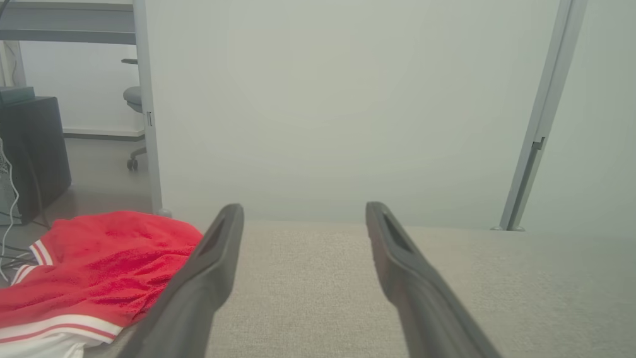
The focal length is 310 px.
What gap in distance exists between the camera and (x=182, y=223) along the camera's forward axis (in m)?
0.415

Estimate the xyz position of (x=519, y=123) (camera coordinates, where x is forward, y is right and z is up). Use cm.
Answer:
(81.4, 52.2, 14.4)

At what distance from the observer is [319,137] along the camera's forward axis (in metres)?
0.802

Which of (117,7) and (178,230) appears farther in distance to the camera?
(117,7)

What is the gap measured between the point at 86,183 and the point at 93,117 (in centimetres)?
125.5

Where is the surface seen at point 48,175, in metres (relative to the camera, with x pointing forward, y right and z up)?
(1.371, -1.258, 0.019)

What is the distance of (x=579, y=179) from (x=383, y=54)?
661 mm

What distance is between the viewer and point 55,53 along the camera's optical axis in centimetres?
247.2

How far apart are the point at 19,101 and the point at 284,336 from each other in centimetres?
155.2

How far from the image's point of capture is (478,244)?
500mm

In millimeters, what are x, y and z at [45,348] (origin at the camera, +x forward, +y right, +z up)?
(232, -223, -138)

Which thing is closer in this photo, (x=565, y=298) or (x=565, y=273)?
(x=565, y=298)

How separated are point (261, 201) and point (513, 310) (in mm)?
638

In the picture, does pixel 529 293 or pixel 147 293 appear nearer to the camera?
pixel 147 293

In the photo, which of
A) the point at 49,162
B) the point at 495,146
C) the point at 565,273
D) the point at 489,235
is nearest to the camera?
the point at 565,273

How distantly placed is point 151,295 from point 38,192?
4.690 feet

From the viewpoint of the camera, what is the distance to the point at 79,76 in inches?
99.62

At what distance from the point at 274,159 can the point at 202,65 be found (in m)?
0.282

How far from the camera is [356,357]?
0.270m

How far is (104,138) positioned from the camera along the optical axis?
269.9cm

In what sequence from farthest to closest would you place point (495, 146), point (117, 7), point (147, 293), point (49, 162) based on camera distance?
point (49, 162) > point (495, 146) > point (117, 7) > point (147, 293)

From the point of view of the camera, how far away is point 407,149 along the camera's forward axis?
2.697ft

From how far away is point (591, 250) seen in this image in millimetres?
507
